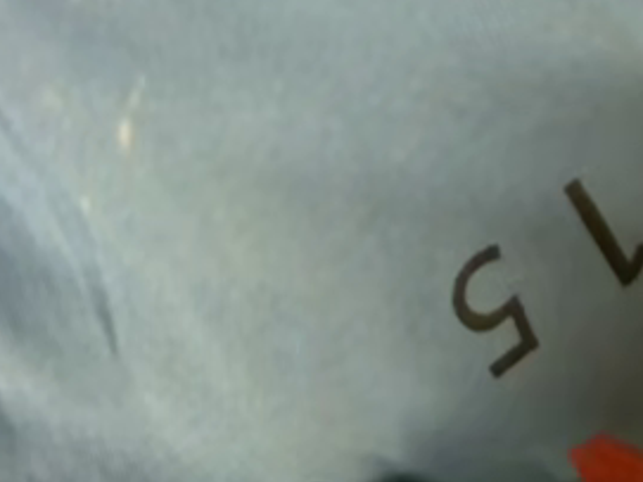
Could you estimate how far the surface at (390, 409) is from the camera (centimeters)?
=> 10.2 centimetres, roughly.
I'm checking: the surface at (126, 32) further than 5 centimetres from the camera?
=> Yes.
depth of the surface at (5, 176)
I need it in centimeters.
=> Roughly 14.2 centimetres.
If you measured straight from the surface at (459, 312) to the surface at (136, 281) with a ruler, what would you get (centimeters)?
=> Roughly 6.1 centimetres in a straight line.
